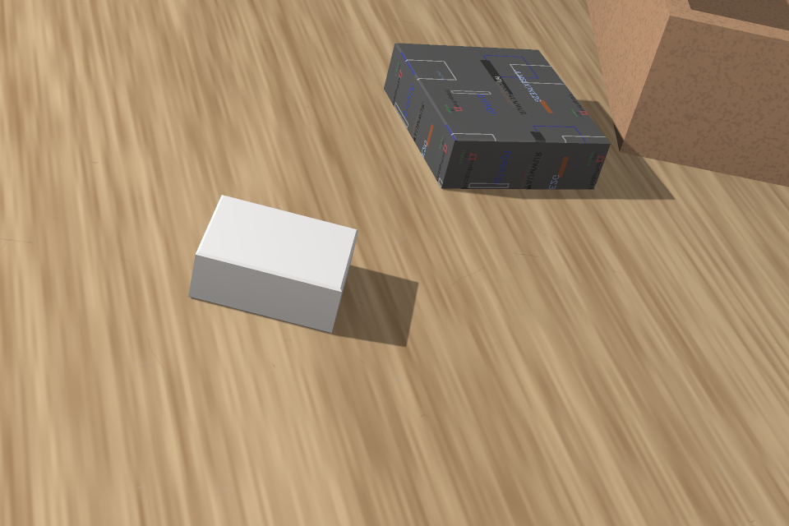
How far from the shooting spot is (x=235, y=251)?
0.506 metres

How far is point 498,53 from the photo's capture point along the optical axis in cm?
67.6

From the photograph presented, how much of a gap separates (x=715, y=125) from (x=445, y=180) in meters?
0.148

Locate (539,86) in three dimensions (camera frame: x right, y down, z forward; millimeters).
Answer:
(69, -84, 657)

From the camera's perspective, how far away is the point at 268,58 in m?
0.677

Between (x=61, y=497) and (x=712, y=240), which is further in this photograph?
(x=712, y=240)

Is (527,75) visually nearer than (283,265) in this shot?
No

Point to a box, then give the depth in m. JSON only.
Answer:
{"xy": [494, 118], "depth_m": 0.621}

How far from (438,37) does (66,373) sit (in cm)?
34.1

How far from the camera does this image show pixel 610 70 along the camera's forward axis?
2.395ft

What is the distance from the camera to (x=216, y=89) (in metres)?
0.642

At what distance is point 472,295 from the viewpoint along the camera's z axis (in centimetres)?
55.4

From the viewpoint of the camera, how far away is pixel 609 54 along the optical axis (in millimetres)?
738

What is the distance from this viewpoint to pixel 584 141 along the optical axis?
24.53 inches

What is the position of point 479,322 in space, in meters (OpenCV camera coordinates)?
(0.033, 0.023, 0.540)

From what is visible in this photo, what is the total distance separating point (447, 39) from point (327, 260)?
0.849 feet

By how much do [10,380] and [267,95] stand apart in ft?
0.765

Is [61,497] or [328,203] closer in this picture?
[61,497]
